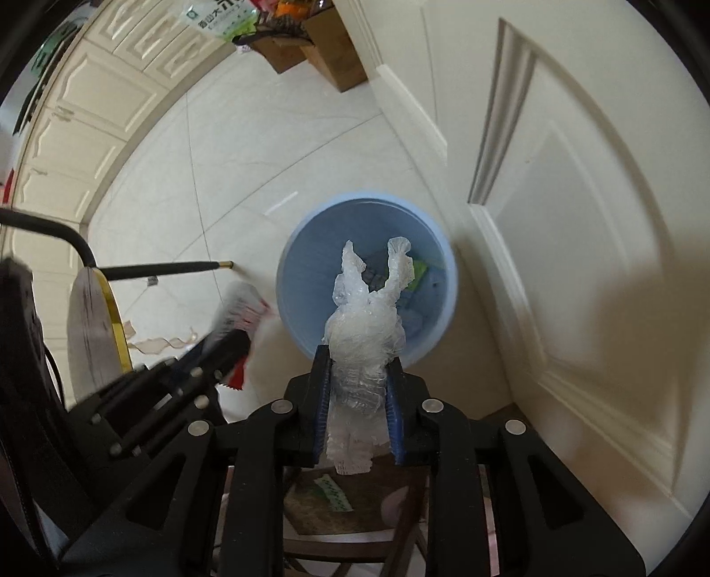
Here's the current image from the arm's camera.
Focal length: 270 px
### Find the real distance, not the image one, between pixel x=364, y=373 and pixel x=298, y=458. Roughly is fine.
~53 millimetres.

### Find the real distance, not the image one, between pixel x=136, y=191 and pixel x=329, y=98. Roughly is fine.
~1028 millimetres.

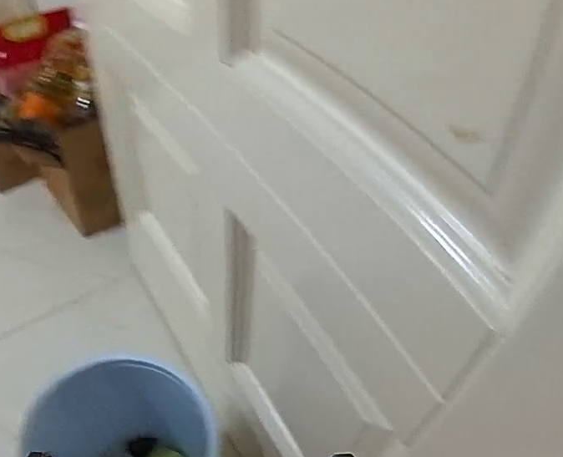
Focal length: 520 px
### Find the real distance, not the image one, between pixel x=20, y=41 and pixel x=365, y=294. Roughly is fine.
~1079 millimetres.

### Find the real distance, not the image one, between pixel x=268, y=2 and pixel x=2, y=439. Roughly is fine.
~848 millimetres.

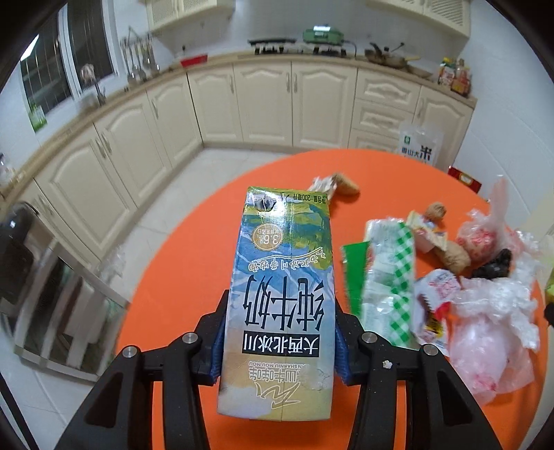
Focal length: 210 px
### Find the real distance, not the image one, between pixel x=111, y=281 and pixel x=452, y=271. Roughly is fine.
~1364 millimetres.

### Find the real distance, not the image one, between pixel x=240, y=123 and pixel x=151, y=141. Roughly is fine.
~666 millimetres.

